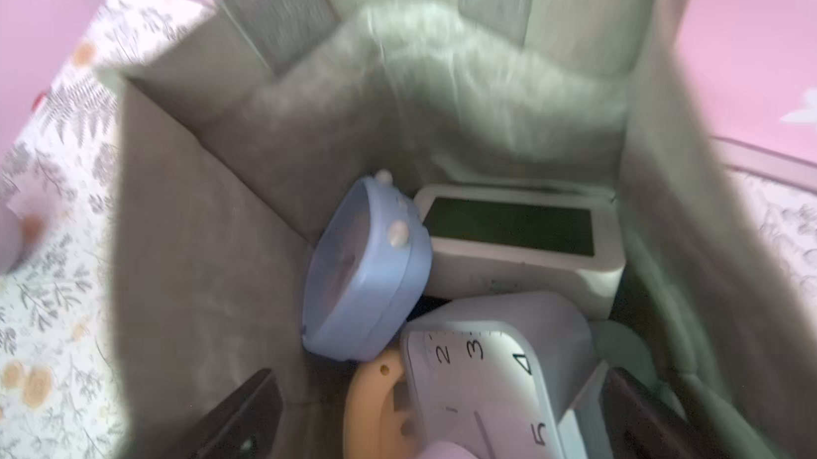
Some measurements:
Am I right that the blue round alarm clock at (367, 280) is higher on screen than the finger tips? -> Yes.
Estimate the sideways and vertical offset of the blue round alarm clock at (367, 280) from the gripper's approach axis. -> Shift 40 mm left and 26 mm down.
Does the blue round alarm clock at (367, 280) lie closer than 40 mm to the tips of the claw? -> no
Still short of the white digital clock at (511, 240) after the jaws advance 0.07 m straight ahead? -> yes
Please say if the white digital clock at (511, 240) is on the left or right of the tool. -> Right, I think.
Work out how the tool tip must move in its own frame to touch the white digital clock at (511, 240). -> It's 41 mm right, 21 mm down and 107 mm forward in the gripper's frame.
